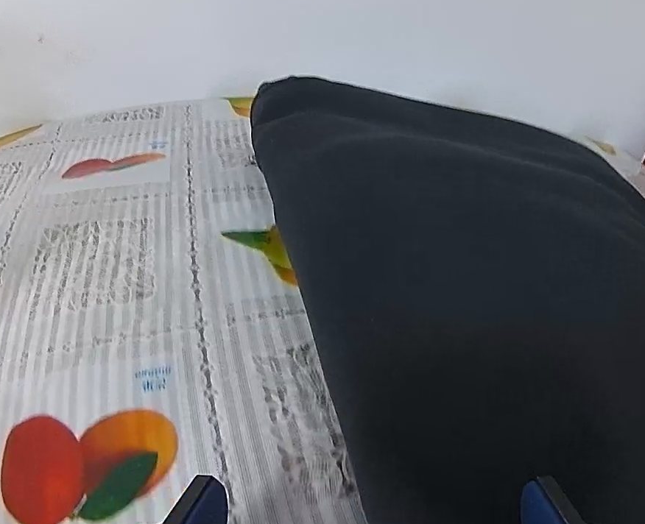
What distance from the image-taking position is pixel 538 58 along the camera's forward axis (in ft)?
1.633

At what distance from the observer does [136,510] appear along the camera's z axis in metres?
0.145

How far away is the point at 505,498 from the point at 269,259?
188mm

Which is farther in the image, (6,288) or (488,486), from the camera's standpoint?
(6,288)

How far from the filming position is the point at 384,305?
0.170m

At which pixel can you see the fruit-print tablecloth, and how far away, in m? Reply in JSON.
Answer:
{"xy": [88, 307], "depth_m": 0.222}

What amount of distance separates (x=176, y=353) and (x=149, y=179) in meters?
0.168

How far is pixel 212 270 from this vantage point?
0.833ft

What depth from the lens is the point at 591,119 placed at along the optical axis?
1.887 ft

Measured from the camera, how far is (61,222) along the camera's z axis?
27.6cm

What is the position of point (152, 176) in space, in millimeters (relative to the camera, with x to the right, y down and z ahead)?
(-128, -69, 326)

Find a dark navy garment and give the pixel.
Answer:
[486,307]

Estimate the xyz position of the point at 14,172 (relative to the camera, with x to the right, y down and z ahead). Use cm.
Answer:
(-26.5, -9.2, 32.5)

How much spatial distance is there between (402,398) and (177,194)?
0.232m

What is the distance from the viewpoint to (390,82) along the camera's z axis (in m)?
0.489

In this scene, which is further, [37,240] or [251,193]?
[251,193]

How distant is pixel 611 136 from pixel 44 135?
75.2 cm

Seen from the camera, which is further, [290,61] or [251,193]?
[290,61]

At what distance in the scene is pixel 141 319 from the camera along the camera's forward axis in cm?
22.0
